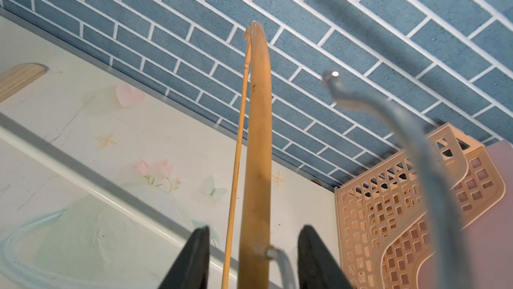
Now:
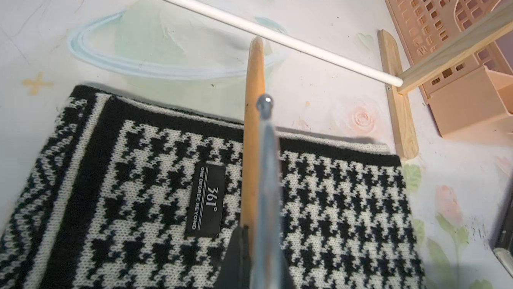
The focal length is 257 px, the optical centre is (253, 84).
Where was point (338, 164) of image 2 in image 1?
out of view
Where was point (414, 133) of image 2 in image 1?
out of view
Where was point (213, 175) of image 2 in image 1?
out of view
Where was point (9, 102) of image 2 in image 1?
out of view
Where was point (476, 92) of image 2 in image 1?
out of view
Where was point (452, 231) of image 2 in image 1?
out of view
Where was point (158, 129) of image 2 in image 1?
out of view
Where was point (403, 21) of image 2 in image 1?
[344, 238]
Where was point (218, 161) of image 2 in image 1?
out of view
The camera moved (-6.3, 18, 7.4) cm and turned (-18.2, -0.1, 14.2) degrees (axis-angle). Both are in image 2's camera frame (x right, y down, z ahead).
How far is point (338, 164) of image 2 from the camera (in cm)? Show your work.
Match in image 1: out of view, so can't triangulate
Depth by eye ≈ 29.3 cm
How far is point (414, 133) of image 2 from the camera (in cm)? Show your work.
Match in image 1: out of view, so can't triangulate
Depth by eye ≈ 37.5 cm
